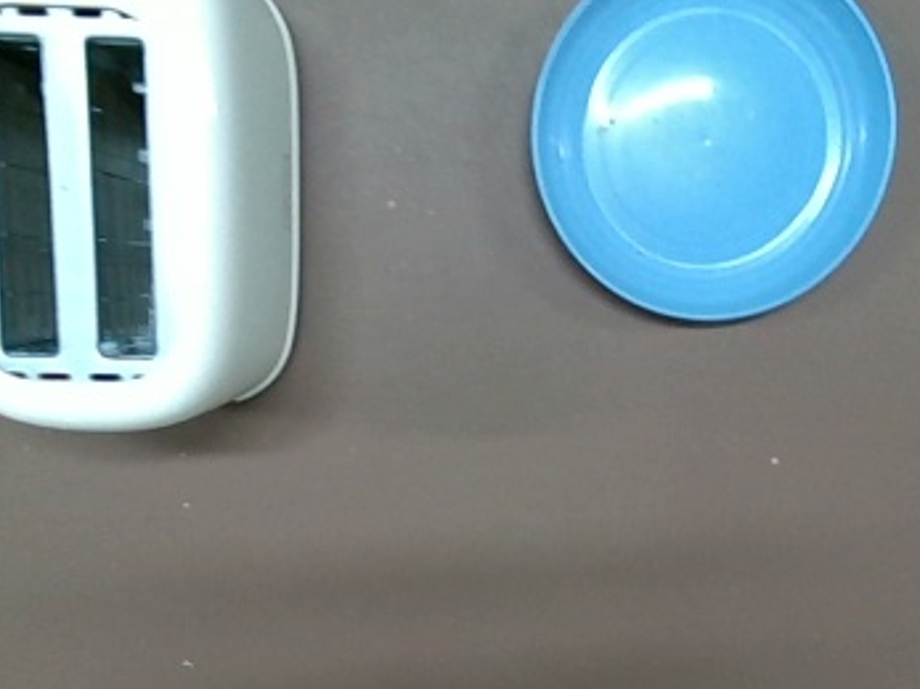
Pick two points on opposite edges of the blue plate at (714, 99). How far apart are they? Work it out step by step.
True span ≈ 19.8 cm
Edges: (534, 128), (894, 128)
Span in pixels = 894 − 534 = 360 px
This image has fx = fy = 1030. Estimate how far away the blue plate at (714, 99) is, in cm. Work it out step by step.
Depth = focal length × true span / span in pixels = 1030 × 19.8 / 360 = 56.6 cm
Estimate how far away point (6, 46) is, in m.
0.426
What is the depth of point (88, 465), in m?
0.612
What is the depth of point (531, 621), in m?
0.640
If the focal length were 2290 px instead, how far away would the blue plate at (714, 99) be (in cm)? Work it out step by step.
Depth = focal length × true span / span in pixels = 2290 × 19.8 / 360 = 126.0 cm
